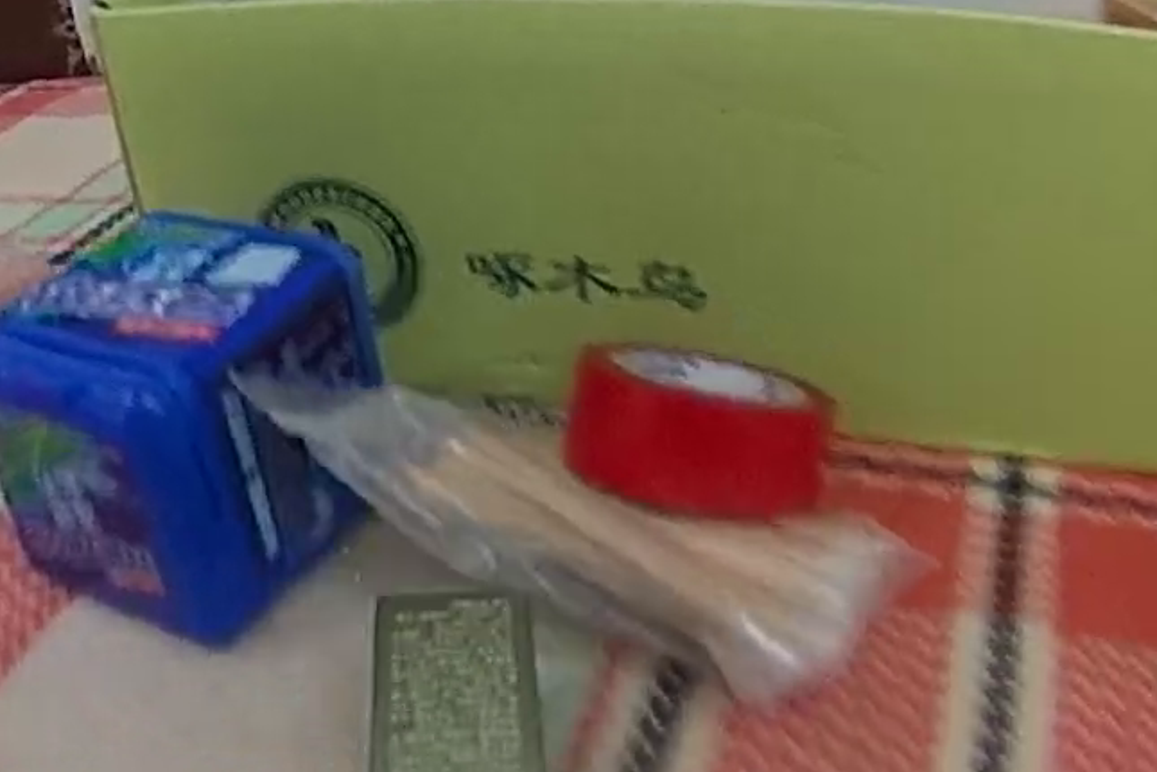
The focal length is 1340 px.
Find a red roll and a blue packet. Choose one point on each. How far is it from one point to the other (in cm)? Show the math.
Red roll: at (662, 428), depth ≈ 21.5 cm
Blue packet: at (155, 492), depth ≈ 20.5 cm
Difference in the image plane ≈ 8.1 cm
Depth difference = 21.5 - 20.5 = 1.0 cm
Total distance = √(difference in the image plane² + depth difference²) = √(8.1² + 1.0²) = 8.2 cm
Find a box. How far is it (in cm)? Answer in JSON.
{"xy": [1001, 218], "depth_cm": 21.1}
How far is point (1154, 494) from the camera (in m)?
0.226
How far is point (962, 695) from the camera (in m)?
0.192
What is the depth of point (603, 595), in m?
0.204
